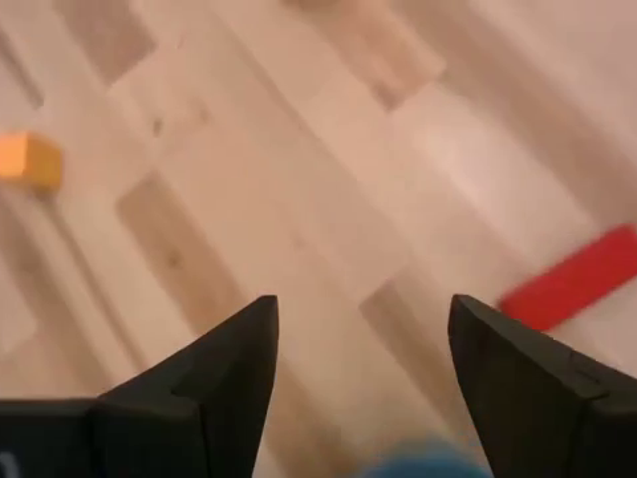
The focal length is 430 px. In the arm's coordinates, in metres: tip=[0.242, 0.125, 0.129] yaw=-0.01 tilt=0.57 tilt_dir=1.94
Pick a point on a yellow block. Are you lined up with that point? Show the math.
Yellow block: at (23, 157)
Where the gripper would land: (403, 314)
Offset right in the image ≈ -0.234 m
Offset up in the image ≈ 0.099 m
Image right, in the arm's axes = (cos(yaw), sin(yaw)) = (cos(-0.01), sin(-0.01)) = (1.000, -0.010)
Image up, in the arm's axes = (-sin(yaw), cos(yaw)) = (0.010, 1.000)
Move = offset right × image right + offset up × image up = -0.234 × (1.000, -0.010) + 0.099 × (0.010, 1.000) = (-0.233, 0.101) m
New position = tip + move = (0.242, 0.125) + (-0.233, 0.101) = (0.009, 0.226) m
Distance to move = √((-0.233)² + 0.101²) = 0.254 m
Lined up (within 0.02 m)? 0.254 ≥ 0.02, so no
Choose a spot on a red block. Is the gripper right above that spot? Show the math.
Red block: at (616, 258)
Where the gripper would land: (403, 314)
Offset right in the image ≈ 0.110 m
Offset up in the image ≈ 0.028 m
Image right, in the arm's axes = (cos(yaw), sin(yaw)) = (cos(-0.01), sin(-0.01)) = (1.000, -0.010)
Image up, in the arm's axes = (-sin(yaw), cos(yaw)) = (0.010, 1.000)
Move = offset right × image right + offset up × image up = 0.110 × (1.000, -0.010) + 0.028 × (0.010, 1.000) = (0.110, 0.027) m
New position = tip + move = (0.242, 0.125) + (0.110, 0.027) = (0.352, 0.152) m
Distance to move = √(0.110² + 0.027²) = 0.113 m
Lined up (within 0.02 m)? 0.113 ≥ 0.02, so no
